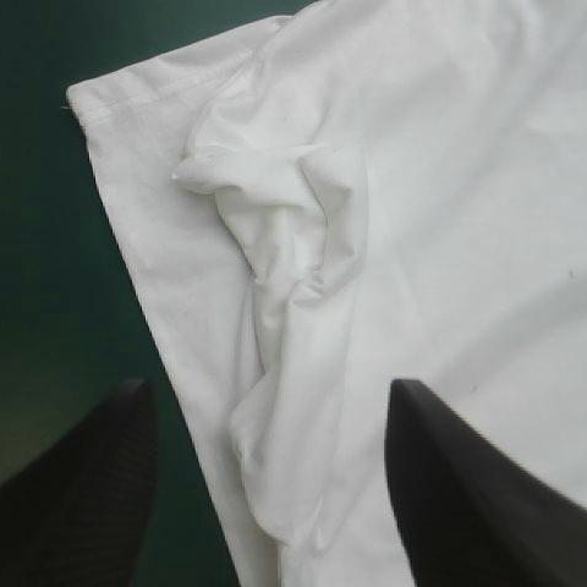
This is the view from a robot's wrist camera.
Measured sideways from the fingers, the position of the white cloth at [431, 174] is 8.8 cm right.
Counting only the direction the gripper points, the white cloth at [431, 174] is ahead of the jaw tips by 22.3 cm.
